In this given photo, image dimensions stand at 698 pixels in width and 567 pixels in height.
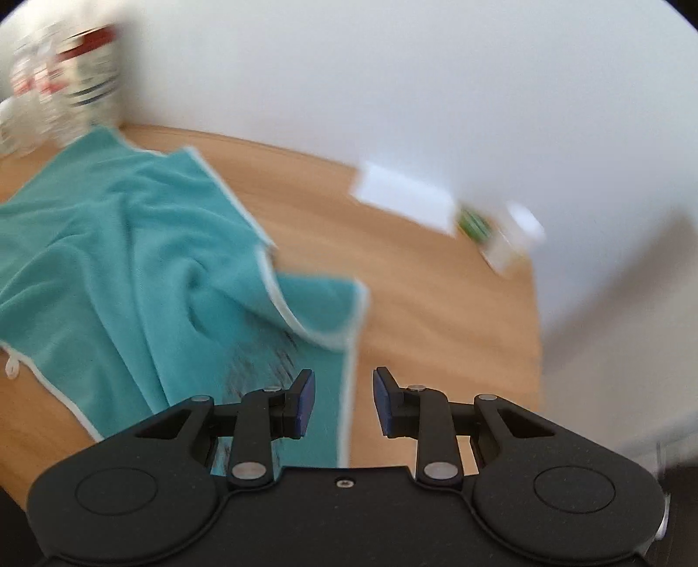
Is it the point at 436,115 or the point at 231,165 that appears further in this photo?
the point at 231,165

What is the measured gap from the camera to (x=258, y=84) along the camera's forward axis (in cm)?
32.1

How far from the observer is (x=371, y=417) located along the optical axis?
0.251m

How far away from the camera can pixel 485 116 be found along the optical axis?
0.289m

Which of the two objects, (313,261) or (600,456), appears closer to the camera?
(600,456)

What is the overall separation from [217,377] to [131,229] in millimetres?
195

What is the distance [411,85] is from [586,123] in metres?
0.200

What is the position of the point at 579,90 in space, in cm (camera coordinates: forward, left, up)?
(21.9, -24.3, 22.1)

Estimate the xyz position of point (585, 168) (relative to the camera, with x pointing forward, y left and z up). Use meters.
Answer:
(0.284, -0.283, 0.159)

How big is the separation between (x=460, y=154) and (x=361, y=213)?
0.447ft

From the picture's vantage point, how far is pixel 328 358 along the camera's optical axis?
0.267 meters

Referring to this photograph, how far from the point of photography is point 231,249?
303 mm

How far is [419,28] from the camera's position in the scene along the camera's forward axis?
23.1cm

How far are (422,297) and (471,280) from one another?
70mm

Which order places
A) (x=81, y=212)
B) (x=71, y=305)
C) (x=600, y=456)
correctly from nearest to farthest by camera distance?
(x=600, y=456) → (x=71, y=305) → (x=81, y=212)

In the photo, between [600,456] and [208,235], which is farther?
[208,235]

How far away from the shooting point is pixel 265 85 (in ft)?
1.055

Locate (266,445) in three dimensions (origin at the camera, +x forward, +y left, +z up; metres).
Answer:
(0.067, 0.017, -0.031)

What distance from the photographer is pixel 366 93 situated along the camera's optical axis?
307mm

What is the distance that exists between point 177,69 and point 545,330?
721mm

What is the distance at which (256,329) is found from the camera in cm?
26.8

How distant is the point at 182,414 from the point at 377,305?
0.237 metres

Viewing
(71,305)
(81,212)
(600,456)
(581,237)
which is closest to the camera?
(600,456)
